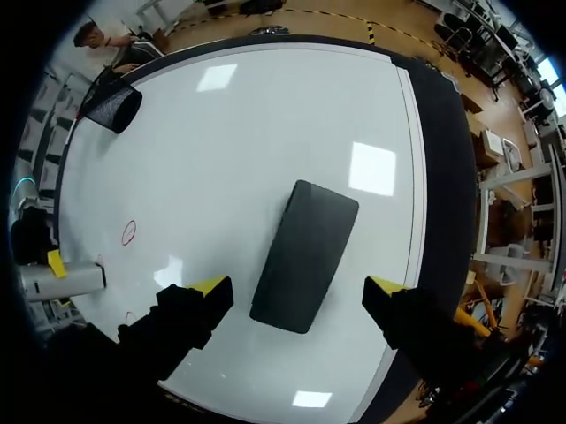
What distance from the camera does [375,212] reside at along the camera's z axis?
157 millimetres

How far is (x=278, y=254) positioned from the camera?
125 millimetres

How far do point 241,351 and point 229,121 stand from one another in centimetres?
24.9

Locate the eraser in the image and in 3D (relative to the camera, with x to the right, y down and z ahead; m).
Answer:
[305,256], at (0.008, 0.030, 0.125)

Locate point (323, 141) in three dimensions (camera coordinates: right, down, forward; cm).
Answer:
(2.7, -6.6, 16.3)

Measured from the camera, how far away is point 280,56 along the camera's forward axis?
0.565ft

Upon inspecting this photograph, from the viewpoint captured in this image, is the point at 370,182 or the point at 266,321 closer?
the point at 266,321

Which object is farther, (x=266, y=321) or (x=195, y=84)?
(x=195, y=84)

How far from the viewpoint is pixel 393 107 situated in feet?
0.527

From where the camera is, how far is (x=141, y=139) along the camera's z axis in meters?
0.179

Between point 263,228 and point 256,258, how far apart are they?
0.028 meters

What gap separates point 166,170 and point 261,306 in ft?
0.573

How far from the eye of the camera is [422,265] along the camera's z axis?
15.2cm

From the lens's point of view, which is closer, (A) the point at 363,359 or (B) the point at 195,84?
(A) the point at 363,359

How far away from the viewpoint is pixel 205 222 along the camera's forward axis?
16.6 centimetres

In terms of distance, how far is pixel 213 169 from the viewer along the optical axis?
168 millimetres

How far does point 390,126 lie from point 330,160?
0.079 m

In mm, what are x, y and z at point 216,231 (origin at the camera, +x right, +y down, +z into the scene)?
(-73, 18, 165)
